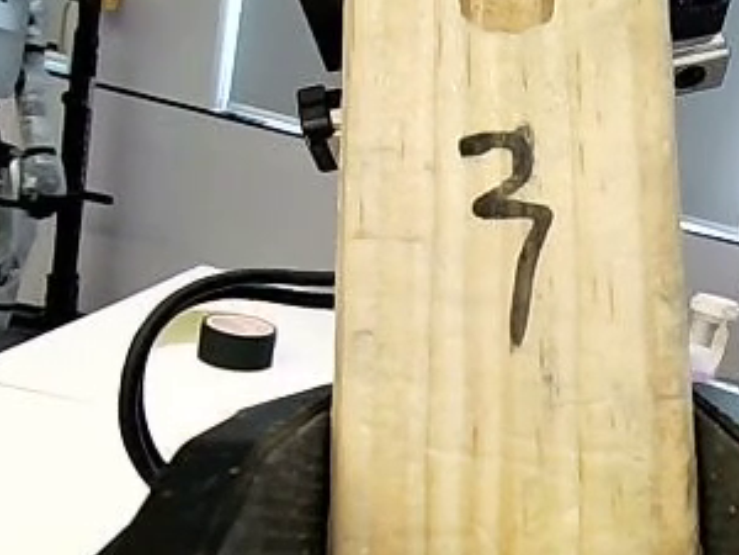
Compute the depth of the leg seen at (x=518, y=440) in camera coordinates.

About 7.8 centimeters.

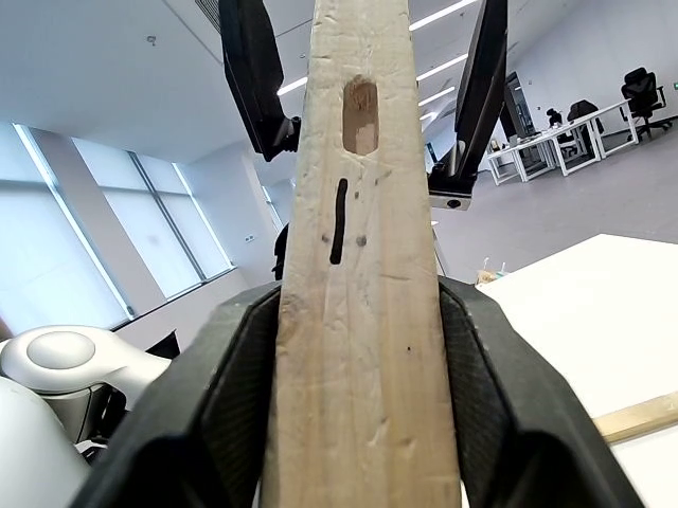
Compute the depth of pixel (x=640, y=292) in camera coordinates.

About 50.1 centimeters.

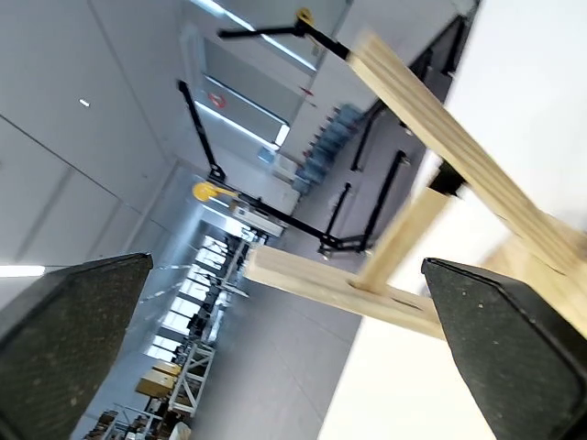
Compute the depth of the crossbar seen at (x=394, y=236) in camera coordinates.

About 21.8 centimeters.

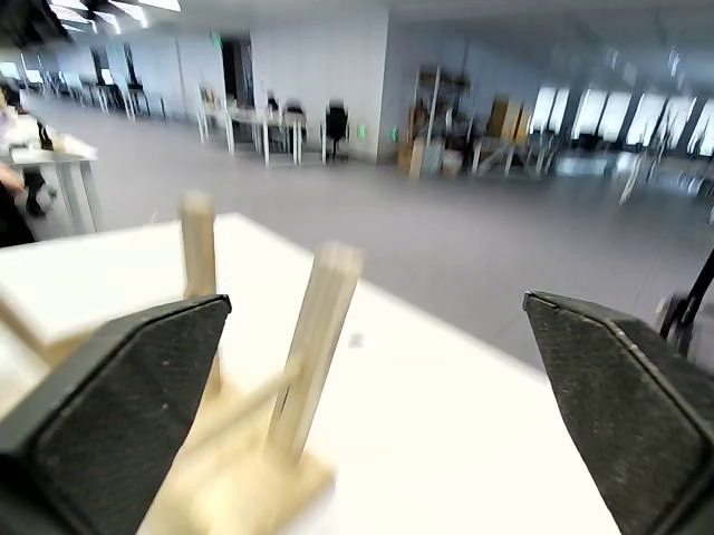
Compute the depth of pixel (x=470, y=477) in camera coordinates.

About 35.1 centimeters.

